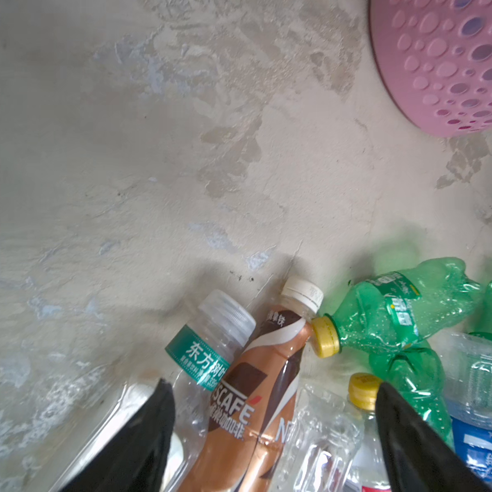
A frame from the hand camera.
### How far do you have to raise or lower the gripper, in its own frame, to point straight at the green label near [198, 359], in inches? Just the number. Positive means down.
1.9

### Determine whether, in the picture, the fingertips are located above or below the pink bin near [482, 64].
below

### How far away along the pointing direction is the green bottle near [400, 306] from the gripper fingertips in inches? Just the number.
4.5

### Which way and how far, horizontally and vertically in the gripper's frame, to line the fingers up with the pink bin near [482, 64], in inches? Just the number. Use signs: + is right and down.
[6.5, -4.2]

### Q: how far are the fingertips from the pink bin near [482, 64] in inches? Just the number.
10.6

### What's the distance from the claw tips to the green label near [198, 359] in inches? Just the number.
3.5

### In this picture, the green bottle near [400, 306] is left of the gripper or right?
right

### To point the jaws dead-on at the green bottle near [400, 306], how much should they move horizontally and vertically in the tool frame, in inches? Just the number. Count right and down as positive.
[4.1, 2.3]

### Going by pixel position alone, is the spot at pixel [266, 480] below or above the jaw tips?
below

